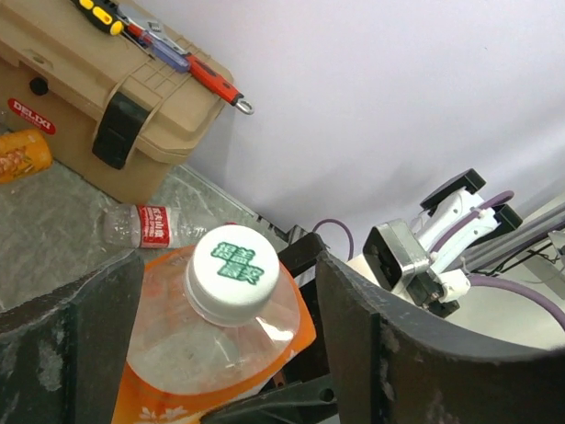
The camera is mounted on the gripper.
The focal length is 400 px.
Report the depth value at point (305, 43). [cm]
65.0 centimetres
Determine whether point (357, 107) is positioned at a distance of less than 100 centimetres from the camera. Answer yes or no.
yes
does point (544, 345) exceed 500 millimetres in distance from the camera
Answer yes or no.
yes
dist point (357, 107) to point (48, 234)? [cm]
53.3 centimetres
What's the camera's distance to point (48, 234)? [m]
0.535 metres
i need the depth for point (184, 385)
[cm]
14.8 centimetres
